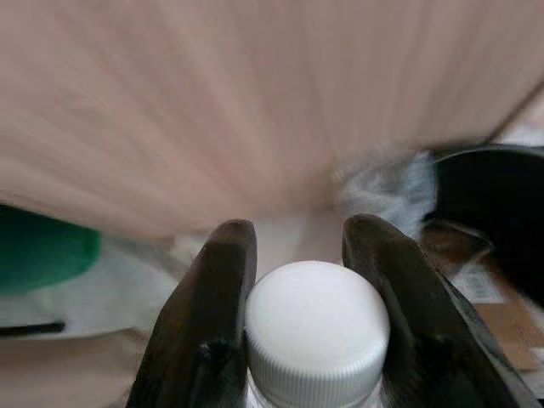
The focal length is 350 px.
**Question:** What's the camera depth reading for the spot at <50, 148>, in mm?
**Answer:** 281

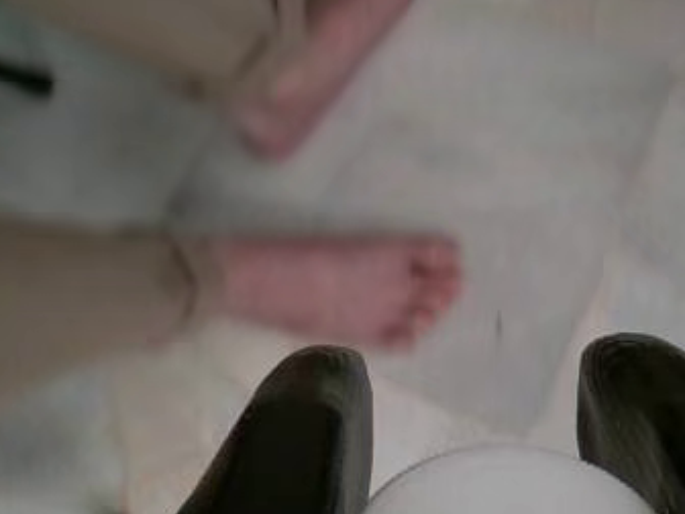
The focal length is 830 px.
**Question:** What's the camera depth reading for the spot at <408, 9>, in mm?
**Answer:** 705

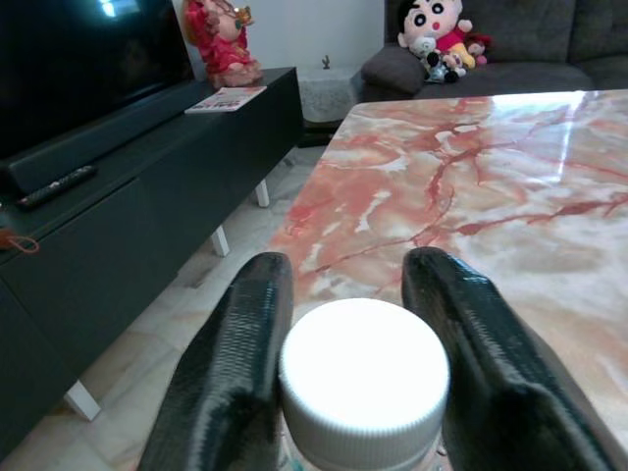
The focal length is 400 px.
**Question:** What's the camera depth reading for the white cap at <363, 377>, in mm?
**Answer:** 62

